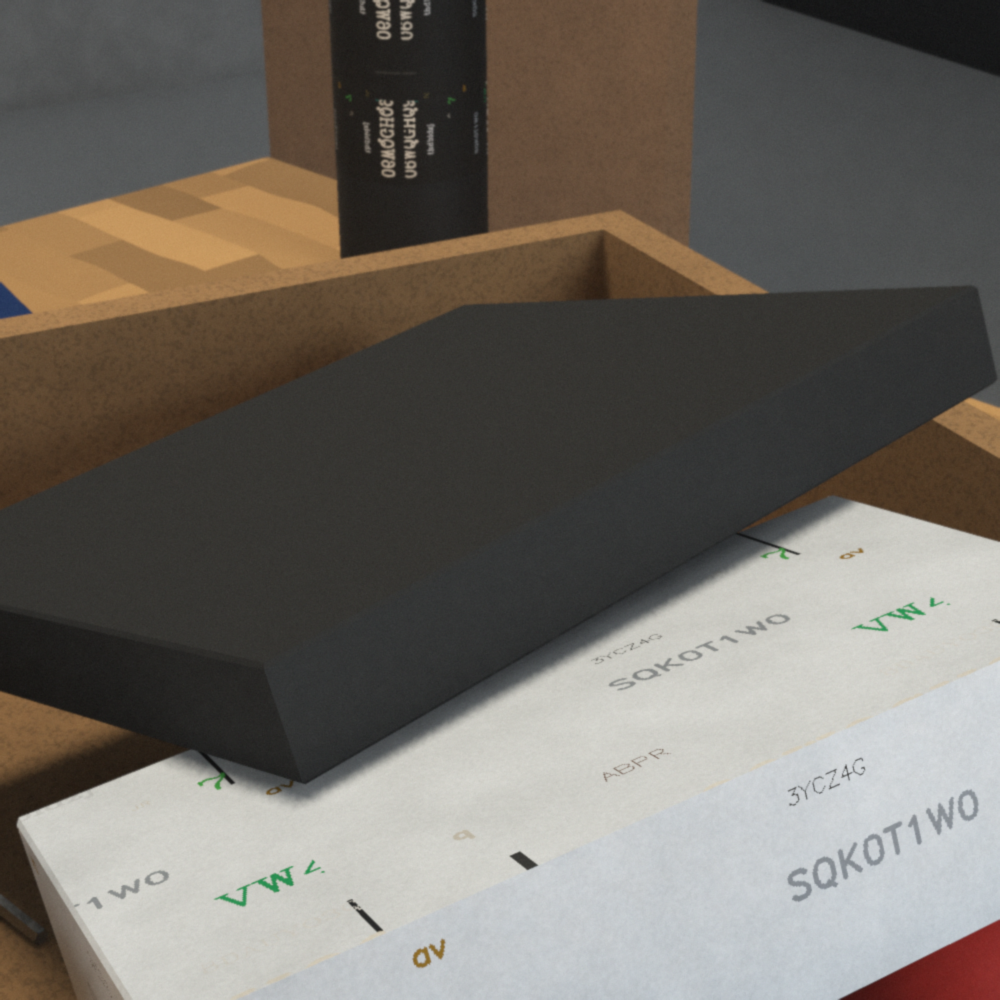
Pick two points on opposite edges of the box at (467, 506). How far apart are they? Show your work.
True size ≈ 21.0 cm
Edges: (31, 700), (970, 285)
Size in pixels = √((970 - 31)² + (700 - 285)²) = 1027 px
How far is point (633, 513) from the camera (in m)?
0.368
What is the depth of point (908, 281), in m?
3.155
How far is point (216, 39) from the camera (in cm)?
422.4
